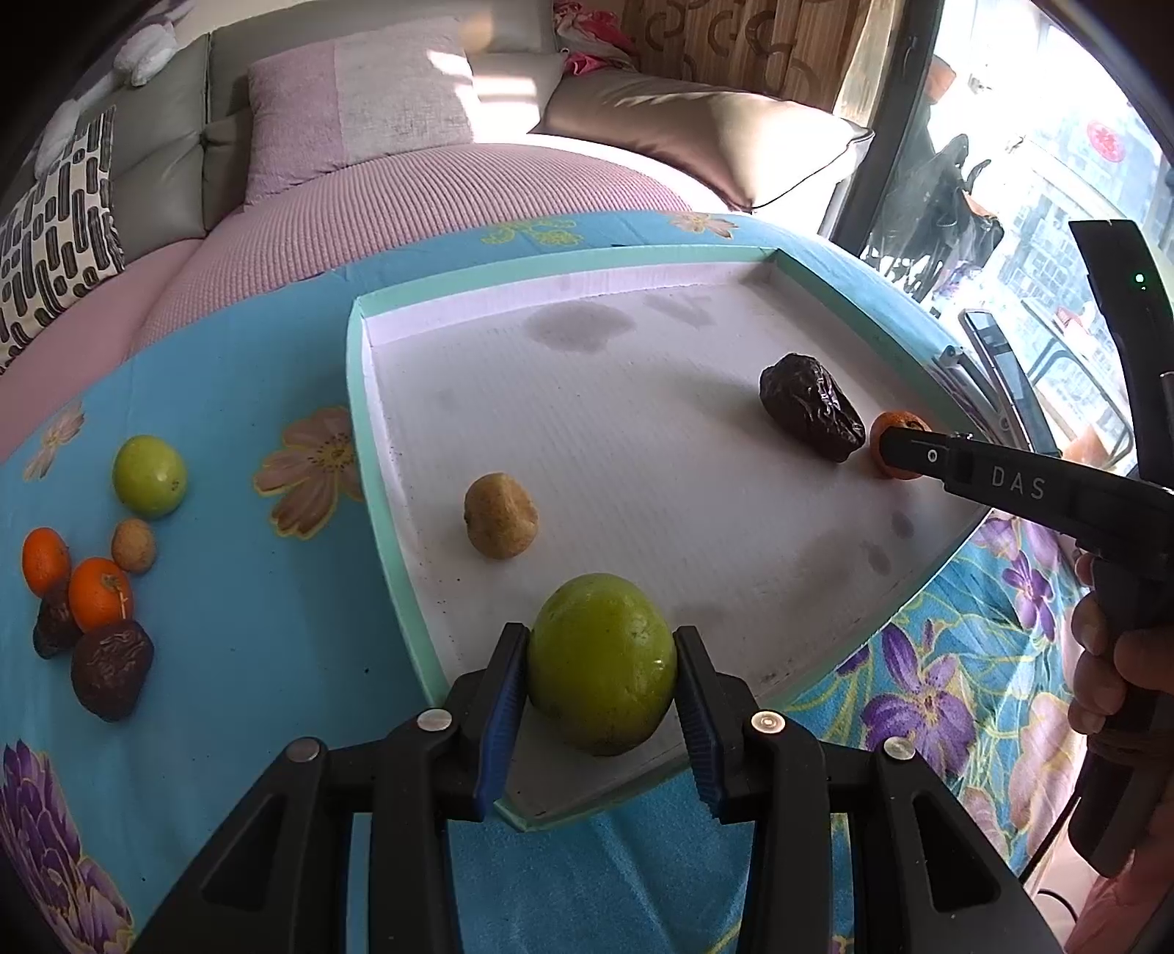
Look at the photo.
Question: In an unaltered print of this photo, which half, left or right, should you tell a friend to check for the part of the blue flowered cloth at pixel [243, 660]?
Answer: left

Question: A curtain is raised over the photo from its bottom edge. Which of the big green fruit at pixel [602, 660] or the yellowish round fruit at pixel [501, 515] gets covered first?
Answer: the big green fruit

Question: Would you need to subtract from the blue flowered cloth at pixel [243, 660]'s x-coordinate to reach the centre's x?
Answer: no

